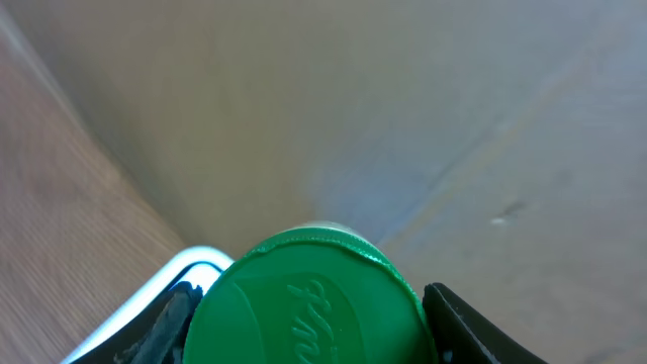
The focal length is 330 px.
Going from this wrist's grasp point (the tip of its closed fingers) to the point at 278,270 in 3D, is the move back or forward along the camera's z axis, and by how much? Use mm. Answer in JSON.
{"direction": "back", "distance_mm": 18}

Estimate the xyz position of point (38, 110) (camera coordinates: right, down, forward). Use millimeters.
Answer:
(-297, -74, 342)

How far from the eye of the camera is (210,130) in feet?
0.990

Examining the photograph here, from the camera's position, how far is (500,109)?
19.4 cm

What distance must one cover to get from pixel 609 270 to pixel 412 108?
0.147m

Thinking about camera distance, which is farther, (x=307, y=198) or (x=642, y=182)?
(x=307, y=198)

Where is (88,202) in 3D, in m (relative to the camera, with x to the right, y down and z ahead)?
(-0.213, 0.020, 0.298)

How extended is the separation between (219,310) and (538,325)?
220 mm

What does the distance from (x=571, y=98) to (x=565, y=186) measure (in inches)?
1.94

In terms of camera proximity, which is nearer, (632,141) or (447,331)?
(447,331)

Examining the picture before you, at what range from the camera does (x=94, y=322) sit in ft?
0.761

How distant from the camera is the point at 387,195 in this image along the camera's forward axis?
237 mm

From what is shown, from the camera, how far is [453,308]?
77 mm

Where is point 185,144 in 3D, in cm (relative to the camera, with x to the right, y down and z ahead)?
(-13.3, -3.6, 32.1)

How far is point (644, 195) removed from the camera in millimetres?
172

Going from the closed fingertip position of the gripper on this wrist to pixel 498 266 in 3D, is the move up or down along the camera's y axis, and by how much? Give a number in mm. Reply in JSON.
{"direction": "down", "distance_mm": 21}

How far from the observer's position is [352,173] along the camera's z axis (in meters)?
0.246

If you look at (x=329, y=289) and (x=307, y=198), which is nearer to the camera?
(x=329, y=289)

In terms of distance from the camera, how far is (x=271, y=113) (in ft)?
0.877

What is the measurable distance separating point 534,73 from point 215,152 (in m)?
0.252

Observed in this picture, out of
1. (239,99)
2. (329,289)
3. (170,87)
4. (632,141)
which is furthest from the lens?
(170,87)

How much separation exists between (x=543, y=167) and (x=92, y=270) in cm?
32.7

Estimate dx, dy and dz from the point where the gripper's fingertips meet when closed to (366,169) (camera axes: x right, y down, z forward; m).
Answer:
(0.034, -0.043, 0.145)

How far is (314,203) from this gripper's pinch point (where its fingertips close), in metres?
0.172

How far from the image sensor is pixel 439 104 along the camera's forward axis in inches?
8.19

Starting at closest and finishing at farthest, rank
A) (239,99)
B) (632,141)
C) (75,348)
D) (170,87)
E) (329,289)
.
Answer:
(329,289) → (632,141) → (75,348) → (239,99) → (170,87)
